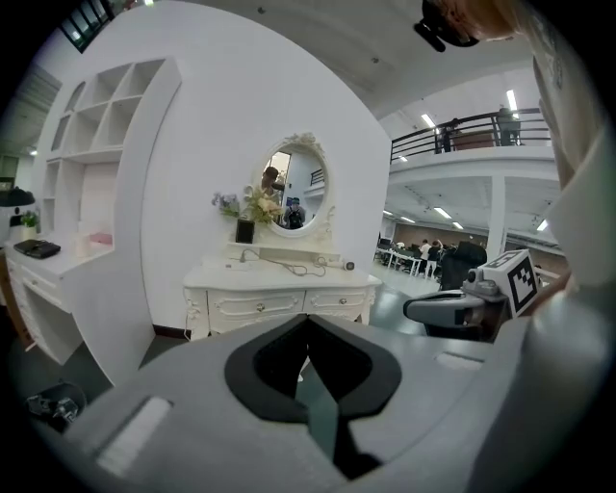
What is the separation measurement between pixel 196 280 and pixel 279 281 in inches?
12.87

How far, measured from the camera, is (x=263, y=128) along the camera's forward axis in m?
0.782

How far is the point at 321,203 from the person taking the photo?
1078 millimetres

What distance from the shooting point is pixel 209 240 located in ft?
2.683

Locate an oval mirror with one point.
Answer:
(295, 188)

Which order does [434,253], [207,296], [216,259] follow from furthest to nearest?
[434,253] > [216,259] > [207,296]

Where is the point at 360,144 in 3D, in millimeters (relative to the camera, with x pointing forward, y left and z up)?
(1087, -447, 877)

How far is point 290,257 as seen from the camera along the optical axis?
0.936 m

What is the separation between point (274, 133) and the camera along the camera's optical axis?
2.677 feet

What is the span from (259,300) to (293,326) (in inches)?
20.46

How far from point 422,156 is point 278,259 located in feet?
13.493

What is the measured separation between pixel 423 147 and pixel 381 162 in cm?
323.3

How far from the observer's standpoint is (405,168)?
2984mm

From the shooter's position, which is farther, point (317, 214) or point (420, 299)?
point (317, 214)

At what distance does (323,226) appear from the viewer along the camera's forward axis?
3.552ft

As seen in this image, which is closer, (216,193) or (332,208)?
(216,193)

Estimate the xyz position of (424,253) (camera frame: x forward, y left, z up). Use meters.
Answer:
(5.309, -4.993, -0.384)

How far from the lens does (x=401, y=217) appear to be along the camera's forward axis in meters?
5.106
